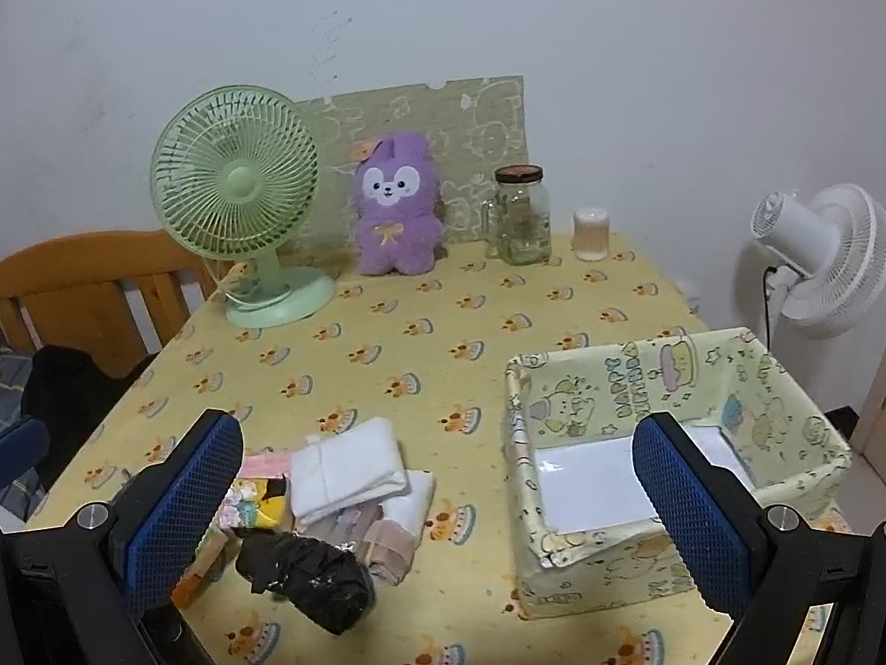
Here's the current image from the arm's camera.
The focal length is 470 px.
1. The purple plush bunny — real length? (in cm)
22.0cm.
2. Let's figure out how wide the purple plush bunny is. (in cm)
12.3cm.
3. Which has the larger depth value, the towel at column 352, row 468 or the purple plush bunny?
The purple plush bunny.
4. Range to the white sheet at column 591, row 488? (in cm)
30.8cm.
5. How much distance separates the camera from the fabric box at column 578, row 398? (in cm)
32.6cm.
